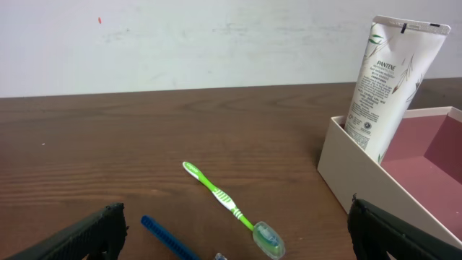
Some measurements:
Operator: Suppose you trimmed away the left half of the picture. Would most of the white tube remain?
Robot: Yes.
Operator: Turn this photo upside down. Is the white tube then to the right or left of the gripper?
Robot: Left.
